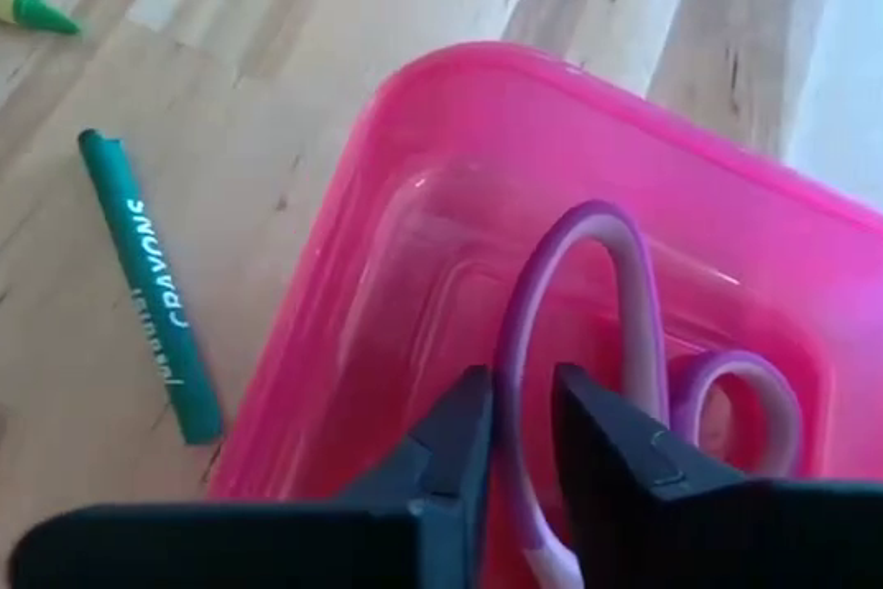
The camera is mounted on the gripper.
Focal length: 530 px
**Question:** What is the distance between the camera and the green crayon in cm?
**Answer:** 11.3 cm

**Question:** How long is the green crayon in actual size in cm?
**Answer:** 7.4 cm

